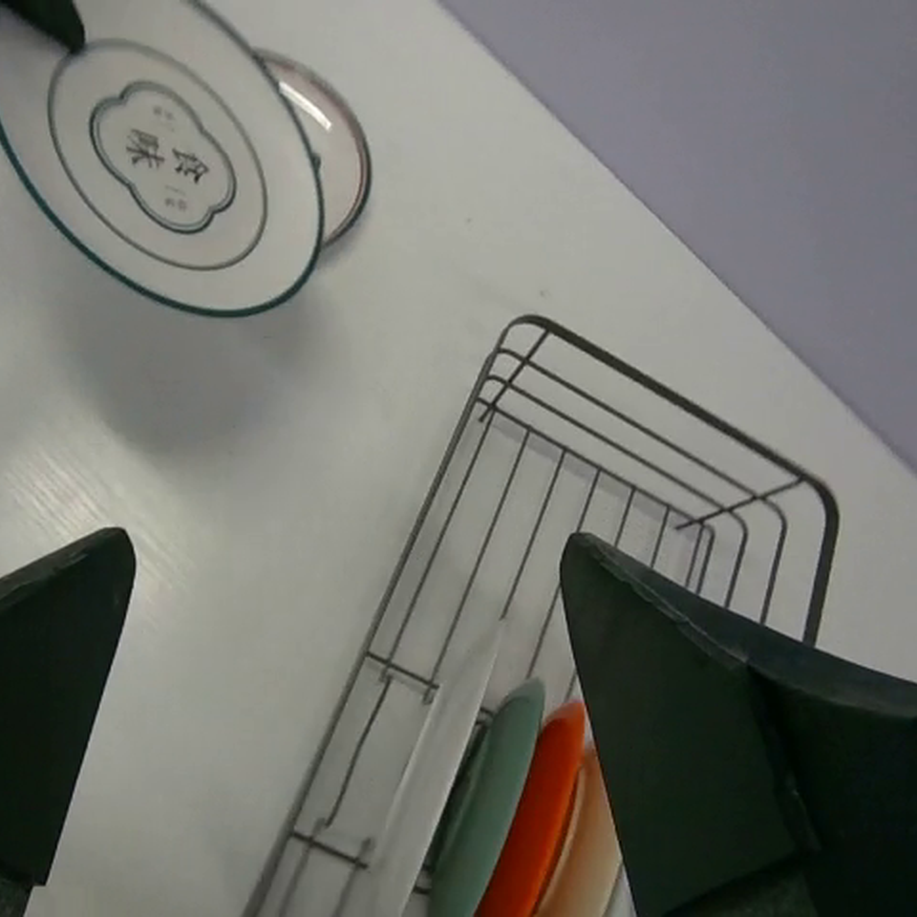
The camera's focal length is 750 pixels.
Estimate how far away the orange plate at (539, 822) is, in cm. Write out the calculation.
Physical size ~ 2.2 cm
Edges: (521, 805), (566, 821)
Apparent size = sqrt((566 - 521)**2 + (821 - 805)**2) = 48 px
Distance from the camera = focal length * physical size / apparent size = 750 * 2.2 / 48 = 34.4 cm
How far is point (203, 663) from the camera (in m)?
0.453
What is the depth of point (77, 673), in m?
0.124
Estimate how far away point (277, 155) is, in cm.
40.1
